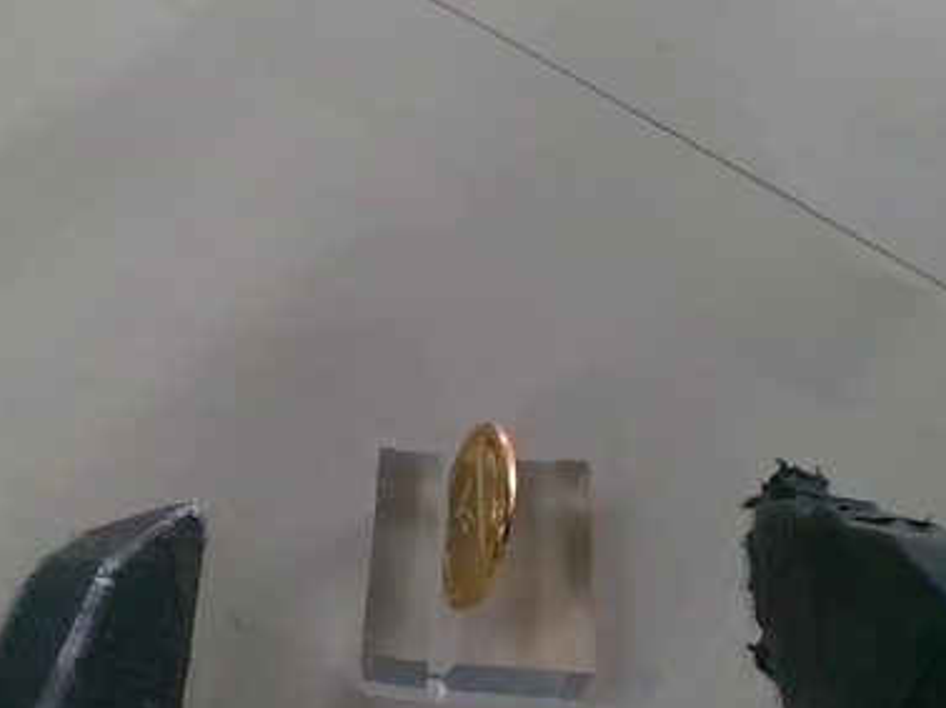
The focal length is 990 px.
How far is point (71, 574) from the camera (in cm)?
7.8
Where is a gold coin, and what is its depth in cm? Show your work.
Pixel: (476, 514)
Opposite edges: (476, 605), (486, 422)
Span in pixels = sqrt((486 - 476)**2 + (605 - 422)**2) = 183 px
True span ~ 2.2 cm
Depth = focal length * true span / span in pixels = 990 * 2.2 / 183 = 11.9 cm
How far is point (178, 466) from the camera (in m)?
0.143
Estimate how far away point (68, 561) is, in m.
0.081
